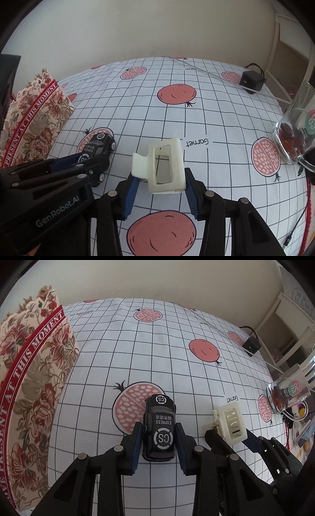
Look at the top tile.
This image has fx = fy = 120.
Give me the range from the camera to pixel column 248, row 113. (Unit: meters)
Around 0.172 m
Figure out whether pixel column 189, row 219 or pixel column 203, row 160 is nearer the camera.
Pixel column 189, row 219
Looking at this photo, is pixel column 75, row 62 or pixel column 89, row 104 farther from where the picture was taken?
Pixel column 75, row 62
Which one is less deep in the scene, pixel column 245, row 168 or pixel column 168, row 101?
Pixel column 245, row 168
Please compute the straight-line distance between pixel column 89, row 104 and pixel column 168, row 101. (Unit: meters)
Around 0.170 m
